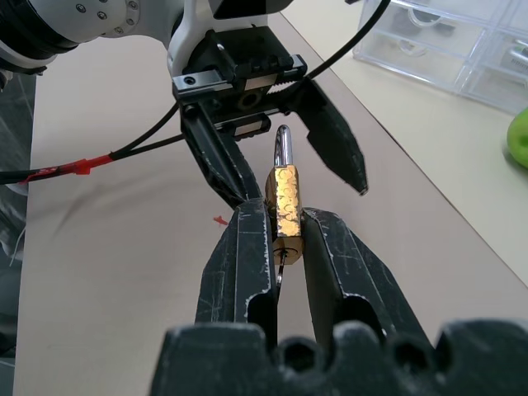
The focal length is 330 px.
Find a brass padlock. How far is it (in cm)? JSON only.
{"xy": [285, 206], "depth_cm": 9.6}
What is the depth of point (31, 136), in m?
0.347
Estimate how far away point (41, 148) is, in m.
0.321
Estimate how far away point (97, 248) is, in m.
0.256
